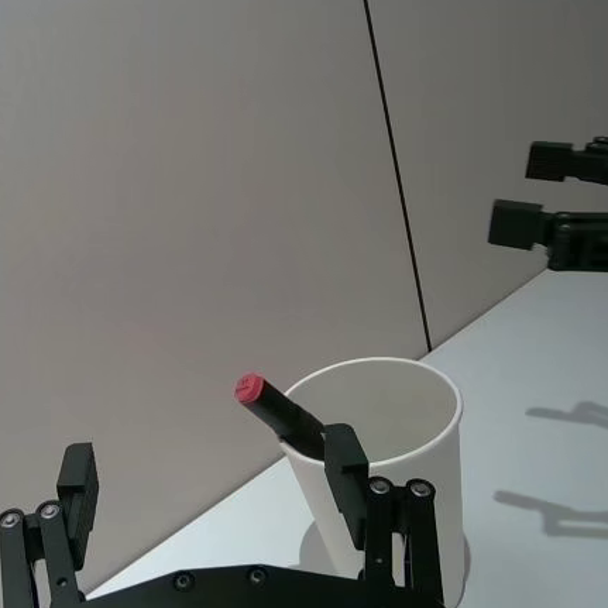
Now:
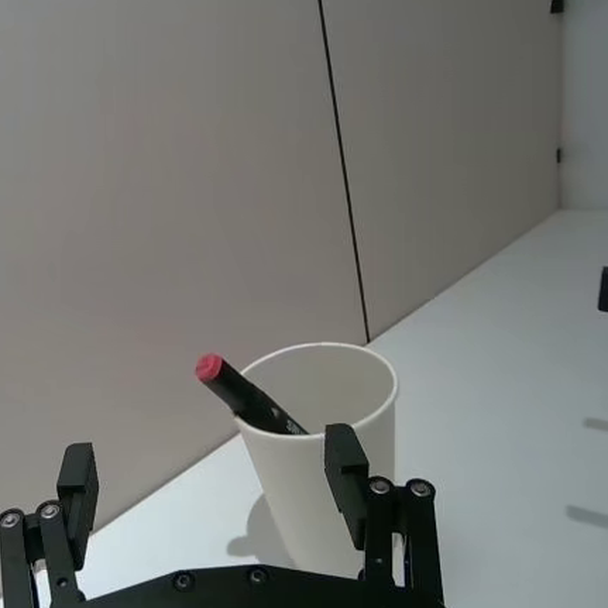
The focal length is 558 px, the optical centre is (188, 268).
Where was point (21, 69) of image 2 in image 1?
[48, 79]
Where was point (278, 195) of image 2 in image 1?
[324, 199]
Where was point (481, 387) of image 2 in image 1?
[558, 404]
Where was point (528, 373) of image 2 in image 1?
out of view
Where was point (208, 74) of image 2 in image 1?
[244, 74]
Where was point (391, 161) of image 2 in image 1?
[447, 159]
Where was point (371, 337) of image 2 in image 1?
[431, 349]
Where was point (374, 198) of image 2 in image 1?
[430, 199]
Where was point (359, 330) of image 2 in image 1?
[417, 341]
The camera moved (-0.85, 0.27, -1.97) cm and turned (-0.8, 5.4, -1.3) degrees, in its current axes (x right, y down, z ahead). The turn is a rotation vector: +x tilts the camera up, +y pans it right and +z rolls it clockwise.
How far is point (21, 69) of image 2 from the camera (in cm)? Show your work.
Same point in image 1: (48, 79)
Lens distortion: small
With the camera's turn undone = (48, 79) rotated by (0.8, -5.4, 1.3) degrees = (-6, 61)
Parallax in x = -6 − 21 = -27 px
Pixels from centre = -6 − 188 = -194 px
Depth = (focal length × move right − pixels from centre × move ahead) / parallax = (558 × (-0.85) − (-194) × (-1.97)) / (-27) = (-474.3 − 382.18) / (-27) = -856.48 / (-27) = 31.7 cm
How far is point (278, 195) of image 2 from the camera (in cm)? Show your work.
Same point in image 1: (324, 199)
Lens distortion: small
With the camera's turn undone = (324, 199) rotated by (0.8, -5.4, 1.3) degrees = (271, 195)
Parallax in x = 271 − 278 = -7 px, too small to triangulate
Depth by eye ≈ 44.5 cm
